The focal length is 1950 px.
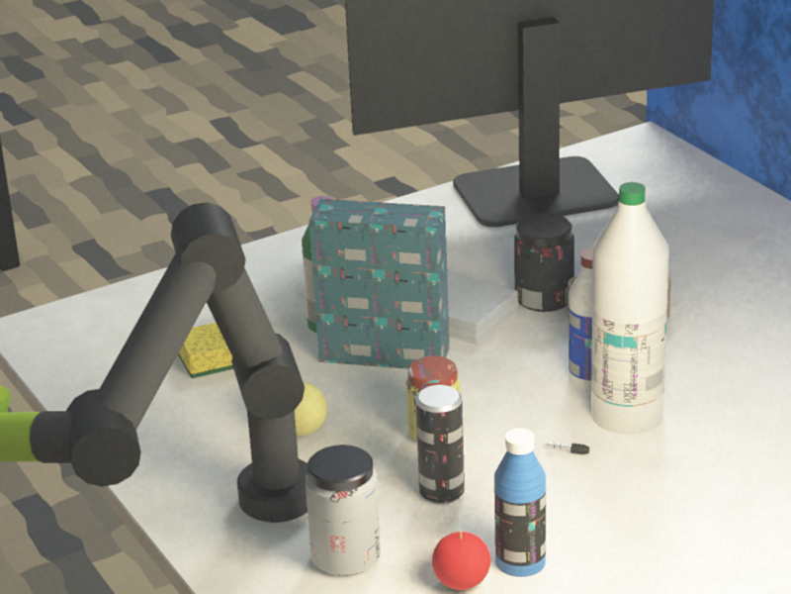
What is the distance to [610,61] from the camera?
2847 mm

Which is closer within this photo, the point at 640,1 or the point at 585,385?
the point at 585,385

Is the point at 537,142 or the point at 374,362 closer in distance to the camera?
the point at 374,362

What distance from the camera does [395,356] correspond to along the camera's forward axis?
2.502m

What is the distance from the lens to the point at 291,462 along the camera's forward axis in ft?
7.284

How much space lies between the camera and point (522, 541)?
210.2 cm

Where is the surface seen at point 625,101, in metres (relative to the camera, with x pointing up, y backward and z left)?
(0.472, -4.712, -0.555)

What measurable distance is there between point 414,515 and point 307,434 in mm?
203

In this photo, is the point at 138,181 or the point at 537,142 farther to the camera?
the point at 138,181

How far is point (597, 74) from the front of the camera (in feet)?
9.354

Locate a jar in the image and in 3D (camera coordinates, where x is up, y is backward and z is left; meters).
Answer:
[342,510], at (-0.228, -2.090, 0.057)

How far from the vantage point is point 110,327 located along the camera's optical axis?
2631 millimetres

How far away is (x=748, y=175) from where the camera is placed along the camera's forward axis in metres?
2.940

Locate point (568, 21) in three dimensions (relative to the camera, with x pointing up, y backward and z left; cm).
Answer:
(39.5, -279.6, -24.7)

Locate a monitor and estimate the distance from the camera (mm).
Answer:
(522, 72), 2791 mm

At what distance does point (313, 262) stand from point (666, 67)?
0.719m

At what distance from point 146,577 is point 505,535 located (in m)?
1.205

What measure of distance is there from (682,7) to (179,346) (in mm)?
1133

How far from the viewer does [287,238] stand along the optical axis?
111.50 inches
